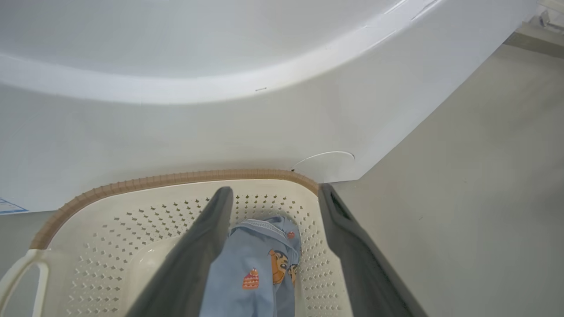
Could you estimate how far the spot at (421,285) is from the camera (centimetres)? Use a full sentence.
Looking through the camera, the spot at (421,285) is about 35.0 cm away.
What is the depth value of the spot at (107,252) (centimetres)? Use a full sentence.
Seen from the camera, the spot at (107,252) lies at a depth of 23.7 cm.
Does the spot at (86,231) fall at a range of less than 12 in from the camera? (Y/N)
Y
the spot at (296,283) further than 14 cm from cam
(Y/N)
Y
